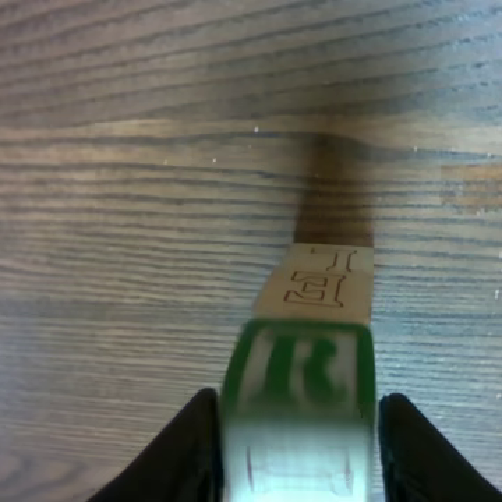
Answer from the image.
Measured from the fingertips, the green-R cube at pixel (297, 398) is 0.014 m away.
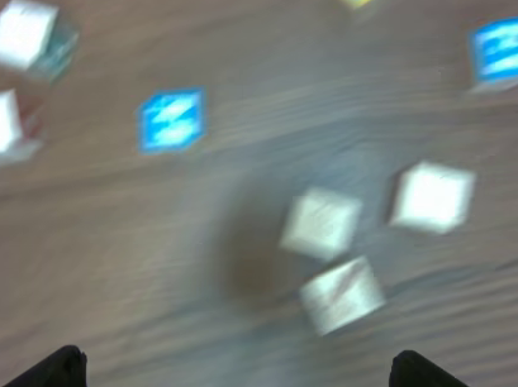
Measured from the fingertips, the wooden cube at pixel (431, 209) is 0.166 m away.
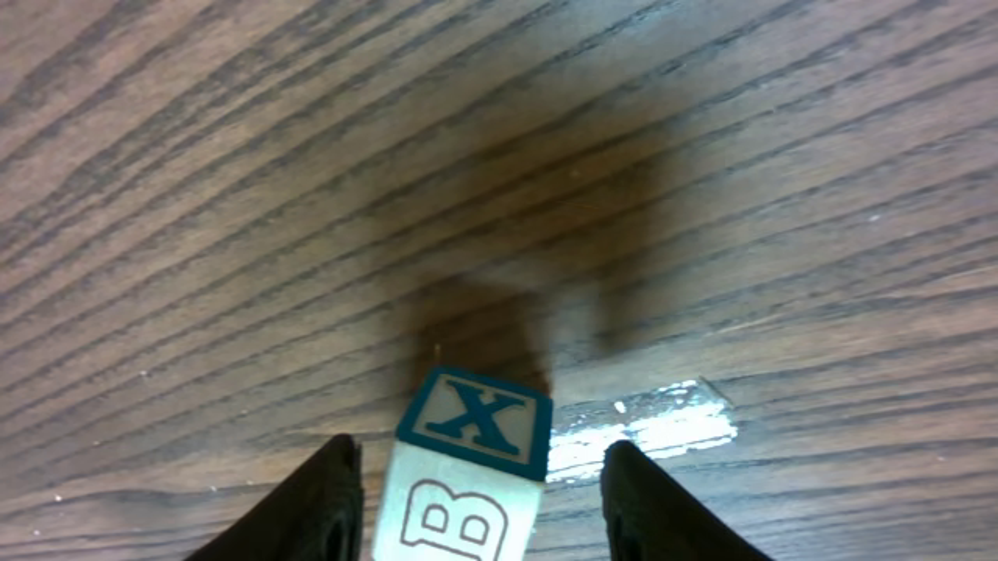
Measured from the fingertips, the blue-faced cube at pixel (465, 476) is 0.007 m away.
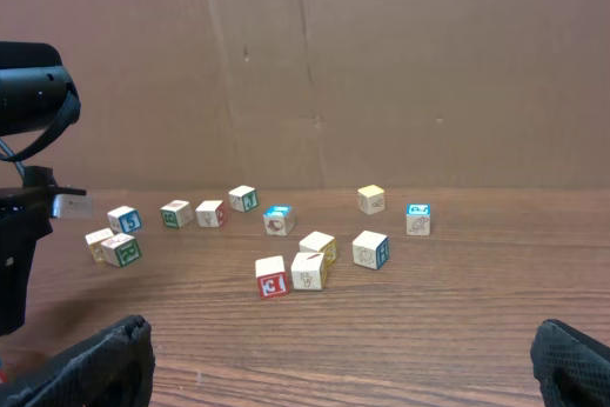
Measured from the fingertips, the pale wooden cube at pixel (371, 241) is 0.339 m away.
